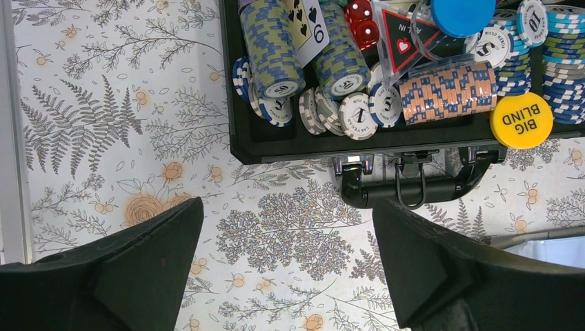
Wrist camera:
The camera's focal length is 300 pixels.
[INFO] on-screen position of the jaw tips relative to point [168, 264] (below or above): Above.
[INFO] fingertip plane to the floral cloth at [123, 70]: 18.9 cm.
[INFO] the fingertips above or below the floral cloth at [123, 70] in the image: Below.
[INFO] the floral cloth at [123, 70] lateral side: Left.
